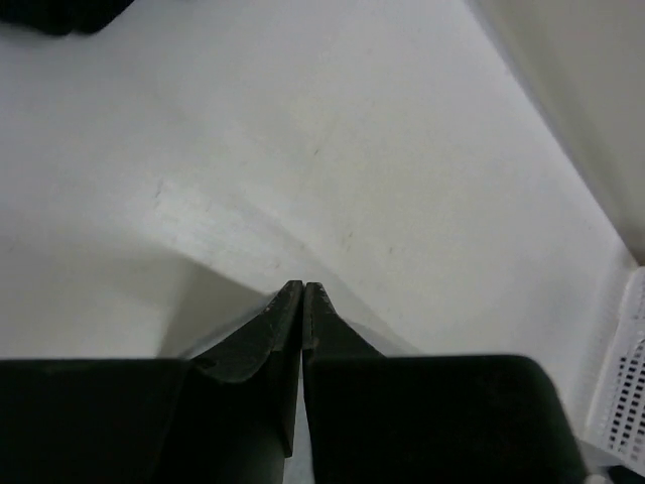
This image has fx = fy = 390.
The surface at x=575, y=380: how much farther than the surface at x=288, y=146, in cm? 27.9 cm
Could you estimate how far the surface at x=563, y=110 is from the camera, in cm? 39.5 cm
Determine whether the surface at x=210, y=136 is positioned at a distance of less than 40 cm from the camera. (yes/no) yes
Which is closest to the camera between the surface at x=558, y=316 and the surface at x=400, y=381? the surface at x=400, y=381
